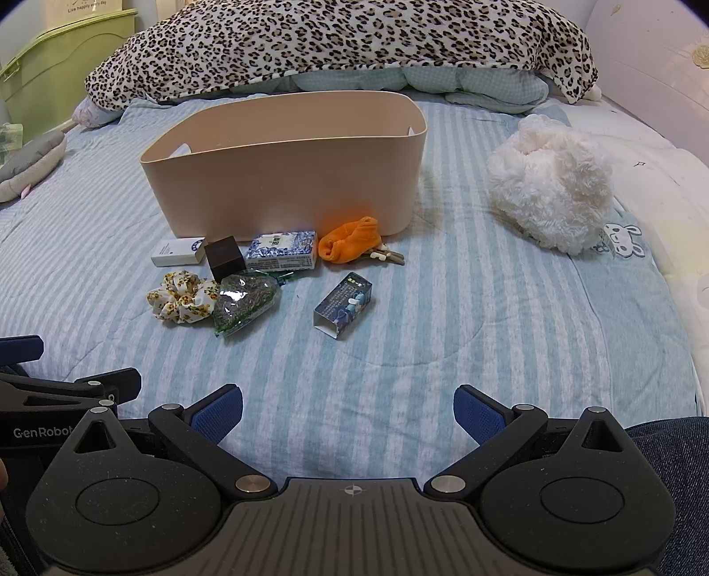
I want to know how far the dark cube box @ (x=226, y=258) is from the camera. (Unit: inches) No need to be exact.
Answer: Approximately 11 inches.
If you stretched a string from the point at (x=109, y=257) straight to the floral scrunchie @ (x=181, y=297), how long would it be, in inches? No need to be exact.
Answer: Approximately 7 inches.
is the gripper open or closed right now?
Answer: it's open, with its two jaws spread apart.
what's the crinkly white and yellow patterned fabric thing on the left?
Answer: a scrunchie
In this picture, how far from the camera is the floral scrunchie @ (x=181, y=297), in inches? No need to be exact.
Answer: Approximately 11 inches.
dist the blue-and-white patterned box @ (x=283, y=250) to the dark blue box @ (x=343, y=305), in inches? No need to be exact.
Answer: Approximately 3 inches.
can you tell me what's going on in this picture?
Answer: a gripper is held over a bed with blue and white striped bedding, where a few small boxes, a scrunchie and other little items sit in front of a beige bin.
